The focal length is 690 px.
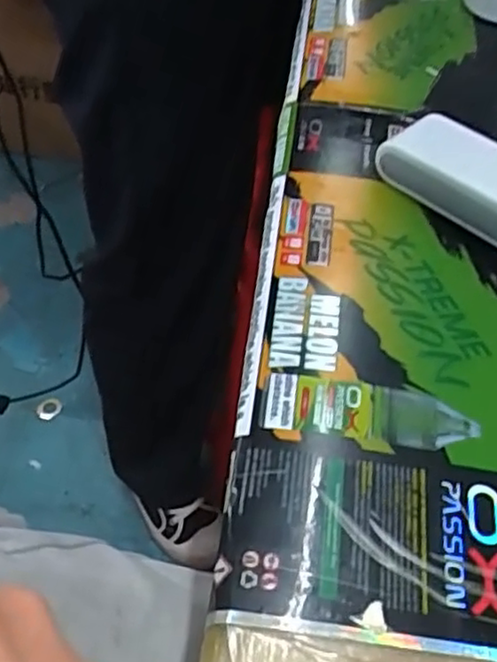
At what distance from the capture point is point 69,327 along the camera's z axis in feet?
3.985

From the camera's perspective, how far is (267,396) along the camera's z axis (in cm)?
27.5

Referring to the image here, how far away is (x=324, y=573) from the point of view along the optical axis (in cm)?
23.1

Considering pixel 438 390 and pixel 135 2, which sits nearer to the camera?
pixel 438 390

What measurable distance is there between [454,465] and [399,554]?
0.044 m

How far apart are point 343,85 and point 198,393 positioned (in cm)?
50.3

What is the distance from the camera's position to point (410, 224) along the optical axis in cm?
33.9

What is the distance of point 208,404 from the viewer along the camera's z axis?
85.9 cm

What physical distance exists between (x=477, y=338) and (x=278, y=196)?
123 mm

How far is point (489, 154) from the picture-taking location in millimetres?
341

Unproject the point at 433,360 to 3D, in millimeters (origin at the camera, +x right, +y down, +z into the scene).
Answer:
(78, 13, 291)

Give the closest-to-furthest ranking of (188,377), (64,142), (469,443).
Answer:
(469,443) < (188,377) < (64,142)

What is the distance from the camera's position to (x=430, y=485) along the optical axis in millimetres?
257

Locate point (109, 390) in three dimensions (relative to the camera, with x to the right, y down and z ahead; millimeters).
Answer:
(-179, 78, 888)

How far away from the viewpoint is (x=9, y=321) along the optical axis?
1.238 meters

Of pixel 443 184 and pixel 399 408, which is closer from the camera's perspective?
pixel 399 408

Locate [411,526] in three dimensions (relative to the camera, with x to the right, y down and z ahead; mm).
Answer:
(59, 71, 246)

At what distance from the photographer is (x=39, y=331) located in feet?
3.990

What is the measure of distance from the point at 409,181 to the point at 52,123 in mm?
1236

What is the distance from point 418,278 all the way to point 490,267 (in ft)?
0.117

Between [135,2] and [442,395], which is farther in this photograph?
[135,2]

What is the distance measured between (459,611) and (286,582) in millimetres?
59

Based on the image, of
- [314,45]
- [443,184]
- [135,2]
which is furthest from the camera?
[135,2]
